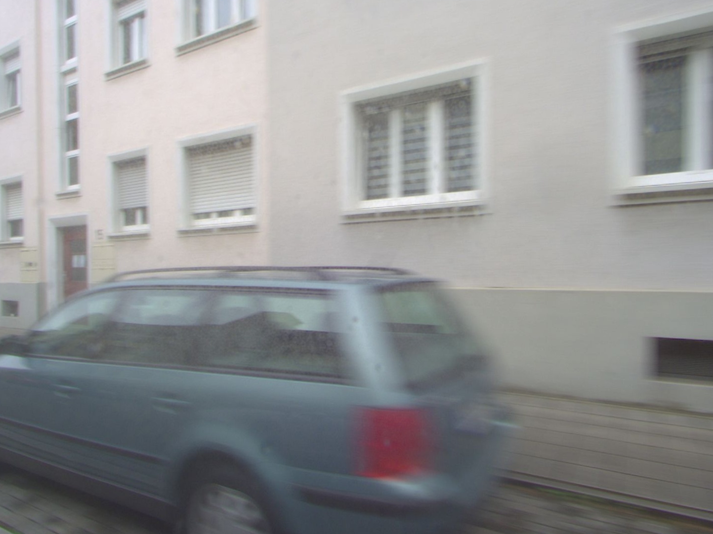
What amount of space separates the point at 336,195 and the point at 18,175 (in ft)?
30.8

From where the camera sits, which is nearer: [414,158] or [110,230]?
[414,158]

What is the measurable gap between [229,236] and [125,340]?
5.30m

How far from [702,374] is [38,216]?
41.1ft

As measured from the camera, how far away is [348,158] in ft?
21.0

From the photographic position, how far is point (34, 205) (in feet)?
36.2

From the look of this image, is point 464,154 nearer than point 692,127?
No

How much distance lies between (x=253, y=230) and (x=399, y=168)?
2.71 metres

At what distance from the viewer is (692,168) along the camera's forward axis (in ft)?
15.5

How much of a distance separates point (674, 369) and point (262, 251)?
18.0ft

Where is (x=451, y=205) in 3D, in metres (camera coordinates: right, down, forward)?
(1.13, -0.71, 5.92)

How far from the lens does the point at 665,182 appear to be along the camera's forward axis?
4867 mm

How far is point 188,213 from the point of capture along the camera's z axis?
8.59 metres

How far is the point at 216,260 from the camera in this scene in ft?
26.5

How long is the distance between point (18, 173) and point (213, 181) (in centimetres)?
651

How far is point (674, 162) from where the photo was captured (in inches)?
192

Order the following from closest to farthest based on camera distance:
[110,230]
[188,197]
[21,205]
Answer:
[188,197] < [110,230] < [21,205]

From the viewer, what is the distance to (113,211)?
9583mm

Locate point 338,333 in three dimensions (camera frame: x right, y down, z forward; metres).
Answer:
(-0.12, 0.43, 3.22)

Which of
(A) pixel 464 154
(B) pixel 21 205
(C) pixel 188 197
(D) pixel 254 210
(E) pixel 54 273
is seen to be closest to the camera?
(A) pixel 464 154

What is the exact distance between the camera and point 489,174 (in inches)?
216

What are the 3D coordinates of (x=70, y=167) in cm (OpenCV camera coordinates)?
(-653, -219, 1084)

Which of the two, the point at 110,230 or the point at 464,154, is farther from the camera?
the point at 110,230
